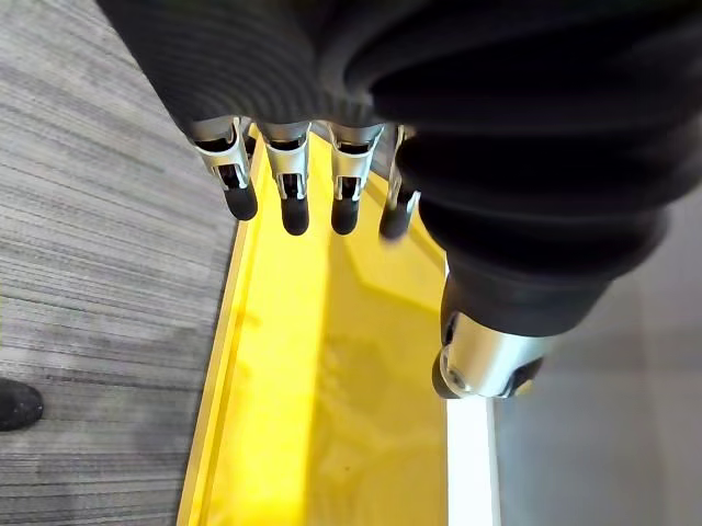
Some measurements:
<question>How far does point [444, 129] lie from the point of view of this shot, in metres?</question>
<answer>approximately 0.060 metres</answer>
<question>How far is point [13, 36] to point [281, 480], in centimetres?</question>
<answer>approximately 76.2 centimetres</answer>
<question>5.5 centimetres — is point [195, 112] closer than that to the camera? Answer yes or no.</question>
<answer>no</answer>
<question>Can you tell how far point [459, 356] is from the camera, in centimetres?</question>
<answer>approximately 13.6 centimetres</answer>
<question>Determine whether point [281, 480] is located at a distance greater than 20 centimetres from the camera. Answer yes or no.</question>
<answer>yes</answer>
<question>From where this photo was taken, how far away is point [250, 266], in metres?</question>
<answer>approximately 0.478 metres</answer>
